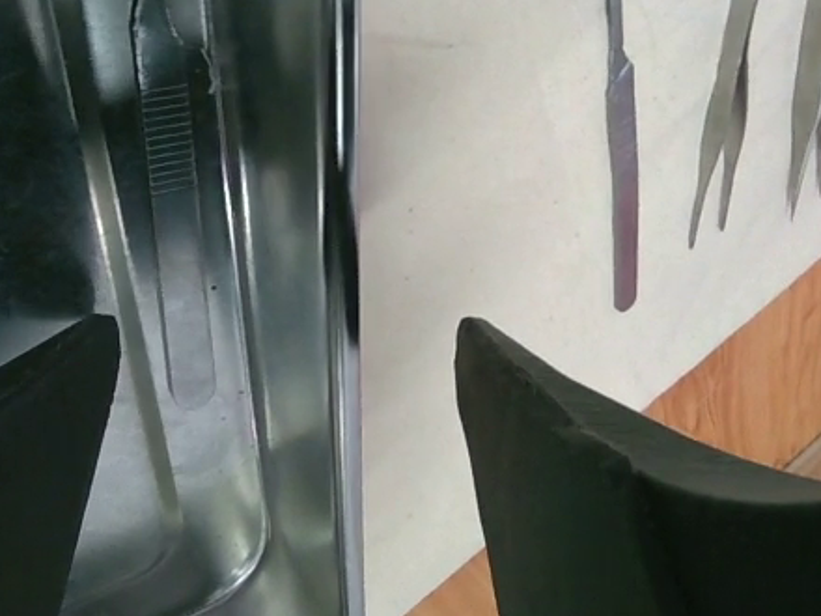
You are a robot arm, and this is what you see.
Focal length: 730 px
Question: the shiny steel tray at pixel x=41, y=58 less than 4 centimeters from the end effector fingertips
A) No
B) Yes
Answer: A)

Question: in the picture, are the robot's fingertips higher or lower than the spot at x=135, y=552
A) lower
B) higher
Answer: B)

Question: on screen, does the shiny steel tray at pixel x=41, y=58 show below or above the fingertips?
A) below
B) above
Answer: B)

